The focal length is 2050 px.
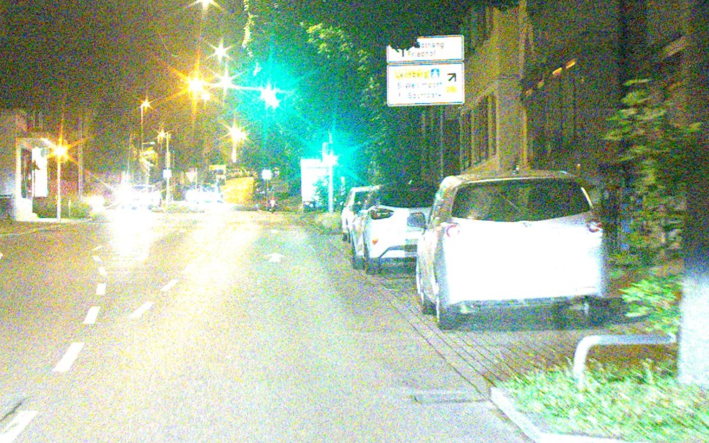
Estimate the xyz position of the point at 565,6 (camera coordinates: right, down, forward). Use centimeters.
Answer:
(422, -426, 4110)

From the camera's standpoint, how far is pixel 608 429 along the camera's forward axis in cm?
1155

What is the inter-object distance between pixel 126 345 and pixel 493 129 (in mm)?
37486

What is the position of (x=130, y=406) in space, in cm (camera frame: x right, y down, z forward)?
(-150, 123, 1369)

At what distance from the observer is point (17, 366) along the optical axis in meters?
16.6

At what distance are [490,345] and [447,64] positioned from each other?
19893 mm

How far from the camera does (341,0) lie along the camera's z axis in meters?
39.2

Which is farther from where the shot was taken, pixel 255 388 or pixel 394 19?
pixel 394 19

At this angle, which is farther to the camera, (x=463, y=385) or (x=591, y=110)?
(x=591, y=110)

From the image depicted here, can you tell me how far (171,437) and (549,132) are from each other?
3265cm

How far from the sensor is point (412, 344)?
19131 millimetres

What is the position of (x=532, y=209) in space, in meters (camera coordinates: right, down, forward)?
(1.78, -0.12, 20.54)

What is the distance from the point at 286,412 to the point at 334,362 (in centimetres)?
399

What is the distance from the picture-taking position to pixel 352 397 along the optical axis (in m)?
14.6

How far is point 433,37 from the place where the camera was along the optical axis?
38942 millimetres

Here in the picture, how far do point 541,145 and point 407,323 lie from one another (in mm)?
23328

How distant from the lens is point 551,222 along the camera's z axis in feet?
67.5

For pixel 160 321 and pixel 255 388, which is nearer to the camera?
pixel 255 388

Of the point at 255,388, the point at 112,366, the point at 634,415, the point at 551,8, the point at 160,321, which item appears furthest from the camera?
the point at 551,8

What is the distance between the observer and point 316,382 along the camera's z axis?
613 inches

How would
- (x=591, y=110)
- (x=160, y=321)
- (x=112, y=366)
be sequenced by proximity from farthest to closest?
1. (x=591, y=110)
2. (x=160, y=321)
3. (x=112, y=366)

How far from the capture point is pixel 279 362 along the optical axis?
17421 millimetres

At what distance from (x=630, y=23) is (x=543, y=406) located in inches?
960
